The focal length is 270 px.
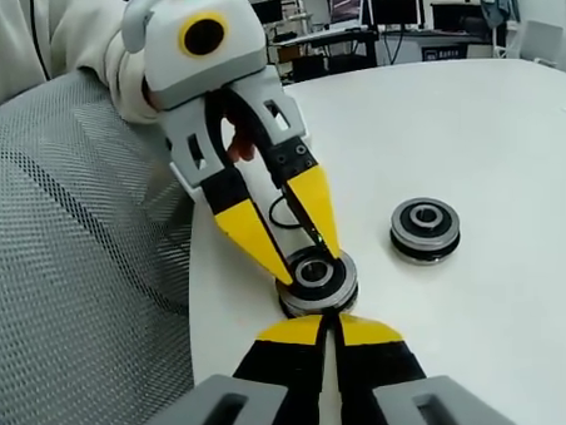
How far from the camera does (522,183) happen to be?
0.501ft

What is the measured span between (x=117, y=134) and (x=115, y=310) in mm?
170

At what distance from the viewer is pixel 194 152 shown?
14.7 cm

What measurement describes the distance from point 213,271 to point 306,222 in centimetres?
7.8

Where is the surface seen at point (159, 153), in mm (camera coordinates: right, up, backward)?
(-143, 63, -275)

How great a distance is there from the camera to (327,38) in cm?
64.7

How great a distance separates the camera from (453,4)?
193.5cm

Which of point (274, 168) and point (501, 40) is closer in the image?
point (274, 168)

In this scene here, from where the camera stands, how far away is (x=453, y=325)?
10.2cm

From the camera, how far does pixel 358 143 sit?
268mm

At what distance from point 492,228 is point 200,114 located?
0.202 metres

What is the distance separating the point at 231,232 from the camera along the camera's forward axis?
128 mm

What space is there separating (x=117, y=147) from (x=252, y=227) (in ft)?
0.599

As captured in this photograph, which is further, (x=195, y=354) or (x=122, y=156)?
(x=122, y=156)

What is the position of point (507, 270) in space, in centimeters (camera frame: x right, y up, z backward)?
(12.6, -3.7, -10.9)

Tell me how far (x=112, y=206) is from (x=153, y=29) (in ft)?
0.438

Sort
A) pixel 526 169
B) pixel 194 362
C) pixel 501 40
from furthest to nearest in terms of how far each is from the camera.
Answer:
pixel 501 40, pixel 526 169, pixel 194 362

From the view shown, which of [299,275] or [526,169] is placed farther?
[526,169]

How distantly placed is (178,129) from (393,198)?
0.158m

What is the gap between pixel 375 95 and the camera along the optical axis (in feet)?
1.279

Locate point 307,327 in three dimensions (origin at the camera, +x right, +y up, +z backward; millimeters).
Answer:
(8, -46, -98)

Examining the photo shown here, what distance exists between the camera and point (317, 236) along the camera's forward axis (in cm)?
13.5

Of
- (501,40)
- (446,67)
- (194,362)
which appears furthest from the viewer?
(501,40)
